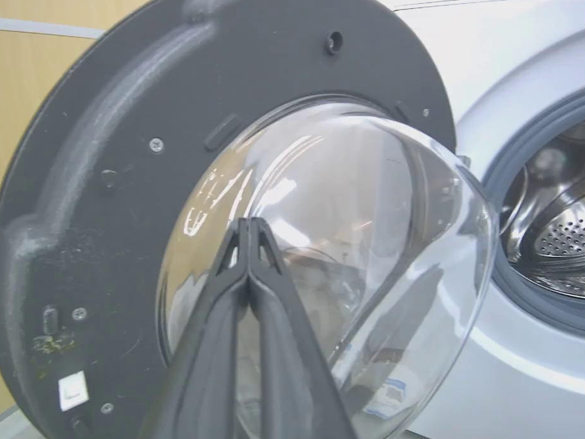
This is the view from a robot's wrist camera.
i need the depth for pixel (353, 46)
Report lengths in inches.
8.4 inches

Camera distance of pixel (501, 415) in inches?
20.6 inches

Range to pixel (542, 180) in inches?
28.3 inches

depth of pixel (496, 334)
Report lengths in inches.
19.7 inches

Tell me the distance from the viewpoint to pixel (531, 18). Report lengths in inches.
13.5 inches

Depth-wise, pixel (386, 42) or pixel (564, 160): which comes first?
pixel (386, 42)

